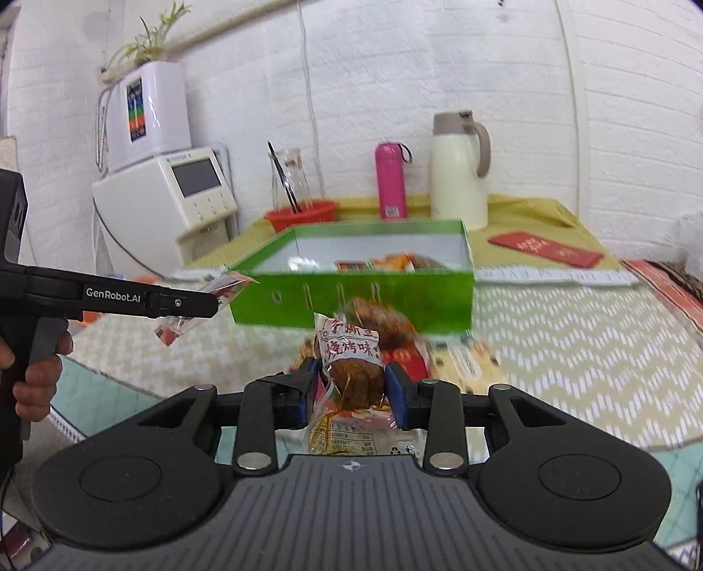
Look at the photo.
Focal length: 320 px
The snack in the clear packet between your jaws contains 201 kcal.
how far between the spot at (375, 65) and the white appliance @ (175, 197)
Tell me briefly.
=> That's roughly 591 millimeters.
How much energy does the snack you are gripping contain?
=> 201 kcal
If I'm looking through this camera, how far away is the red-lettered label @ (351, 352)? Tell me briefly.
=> Close to 134 millimeters.
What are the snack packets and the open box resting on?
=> They are on a table covered with a patterned cloth.
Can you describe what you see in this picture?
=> Black gripper jaws hold a packaged snack in front of a green box, with more snack packets, a pink bottle, a cream jug and white appliances around it, while another gripper on the left holds a clear wrapper.
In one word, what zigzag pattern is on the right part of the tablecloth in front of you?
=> Chevron
